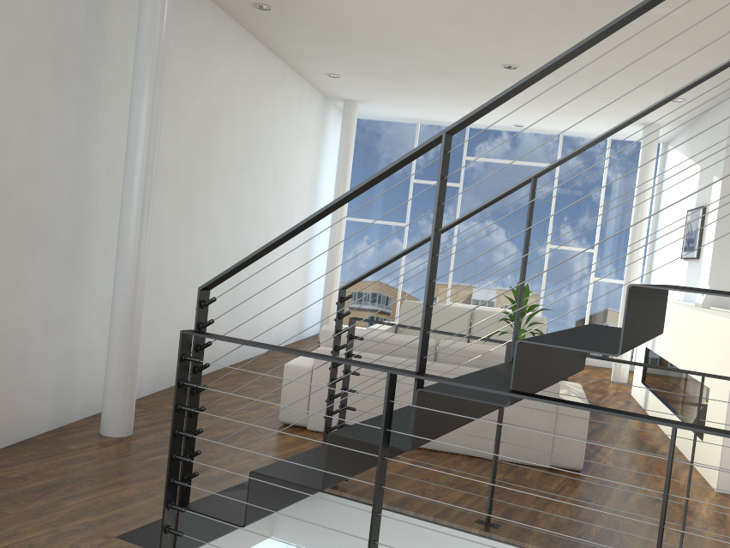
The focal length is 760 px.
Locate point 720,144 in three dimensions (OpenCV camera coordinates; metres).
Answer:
(2.68, -0.97, 5.68)

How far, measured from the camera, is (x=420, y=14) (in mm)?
4505

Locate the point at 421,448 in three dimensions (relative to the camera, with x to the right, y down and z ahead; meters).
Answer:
(0.30, 0.91, 3.92)

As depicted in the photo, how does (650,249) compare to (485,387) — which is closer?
(485,387)

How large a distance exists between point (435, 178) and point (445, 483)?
5.40 metres

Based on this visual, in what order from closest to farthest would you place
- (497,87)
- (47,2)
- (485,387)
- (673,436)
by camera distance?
(673,436) < (485,387) < (47,2) < (497,87)

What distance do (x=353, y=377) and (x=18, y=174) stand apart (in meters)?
1.86

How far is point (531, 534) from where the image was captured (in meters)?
2.85

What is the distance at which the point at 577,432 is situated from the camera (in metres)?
3.76

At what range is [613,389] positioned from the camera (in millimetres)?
6555

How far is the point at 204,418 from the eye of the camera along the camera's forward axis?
407 cm

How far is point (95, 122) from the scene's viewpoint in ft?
11.9

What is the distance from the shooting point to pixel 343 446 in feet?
7.10

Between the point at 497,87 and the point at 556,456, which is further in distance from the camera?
the point at 497,87

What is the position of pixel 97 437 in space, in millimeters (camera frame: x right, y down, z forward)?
(-1233, 754, 3515)

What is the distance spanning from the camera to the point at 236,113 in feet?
17.4

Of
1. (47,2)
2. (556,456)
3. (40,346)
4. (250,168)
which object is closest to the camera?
(47,2)

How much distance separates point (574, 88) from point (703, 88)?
940 mm

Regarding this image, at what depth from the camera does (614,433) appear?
4783 mm

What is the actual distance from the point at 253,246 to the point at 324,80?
1.73 m

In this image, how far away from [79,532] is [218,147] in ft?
10.2

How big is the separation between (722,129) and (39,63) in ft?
15.5
